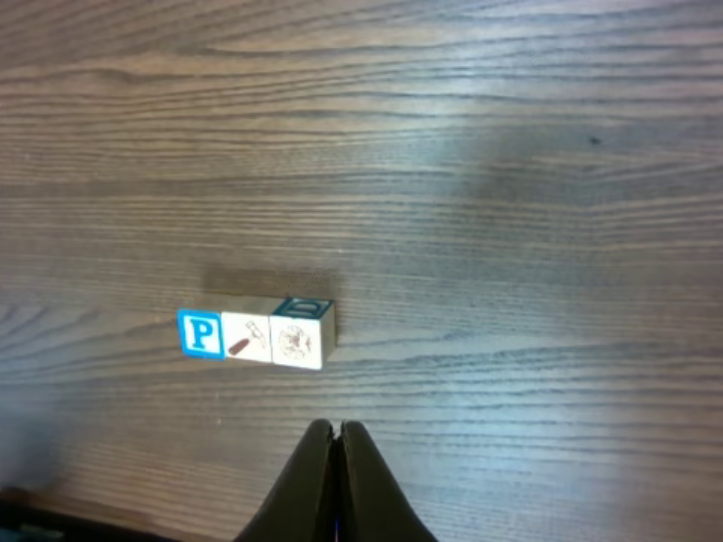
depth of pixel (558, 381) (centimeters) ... 27.4
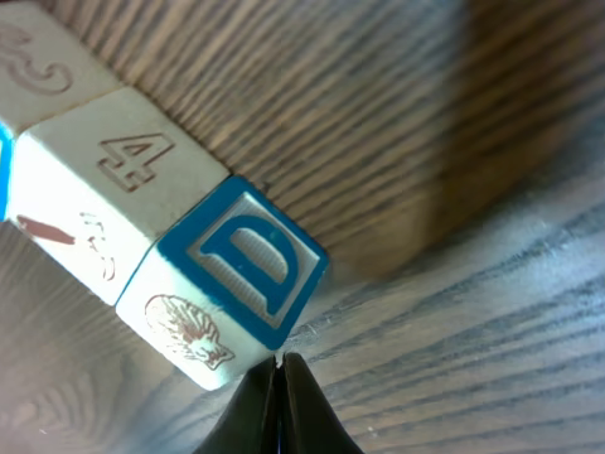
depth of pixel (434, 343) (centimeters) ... 9.9
